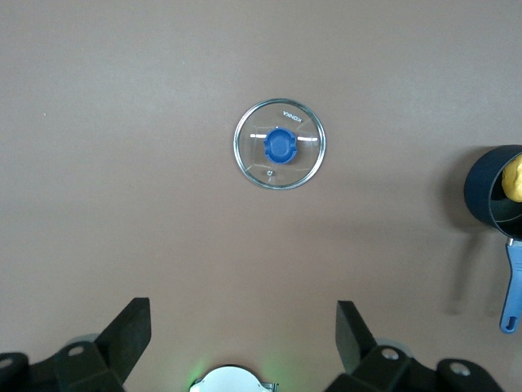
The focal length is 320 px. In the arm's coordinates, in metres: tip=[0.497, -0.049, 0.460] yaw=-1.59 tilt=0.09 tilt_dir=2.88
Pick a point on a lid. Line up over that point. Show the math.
Lid: pixel (280, 142)
Where the gripper would land: (263, 189)
Error right in the image ≈ 0.031 m
Error up in the image ≈ 0.091 m
Image right, in the arm's axes = (cos(yaw), sin(yaw)) = (cos(-1.59), sin(-1.59)) = (-0.019, -1.000)
Image up, in the arm's axes = (-sin(yaw), cos(yaw)) = (1.000, -0.019)
Move = error right * image right + error up * image up = 0.031 * (-0.019, -1.000) + 0.091 * (1.000, -0.019) = (0.090, -0.033) m
Target = tip + move = (0.497, -0.049) + (0.090, -0.033) = (0.587, -0.082) m
Distance to move = sqrt(0.090^2 + (-0.033)^2) = 0.096 m
Lined up to begin with (within 0.02 m)? 0.096 >= 0.02, so no
